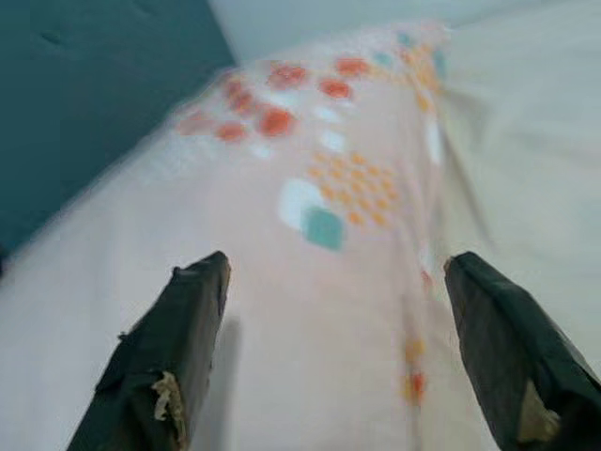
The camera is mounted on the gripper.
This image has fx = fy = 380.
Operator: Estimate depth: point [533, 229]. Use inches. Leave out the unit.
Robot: 12
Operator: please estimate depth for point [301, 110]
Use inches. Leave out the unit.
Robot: 11
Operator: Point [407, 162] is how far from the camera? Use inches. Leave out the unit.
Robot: 12
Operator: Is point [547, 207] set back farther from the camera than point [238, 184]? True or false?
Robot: true
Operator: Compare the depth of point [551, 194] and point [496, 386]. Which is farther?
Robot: point [551, 194]
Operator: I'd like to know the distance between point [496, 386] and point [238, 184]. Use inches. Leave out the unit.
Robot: 7
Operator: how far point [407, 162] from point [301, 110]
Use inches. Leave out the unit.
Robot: 4
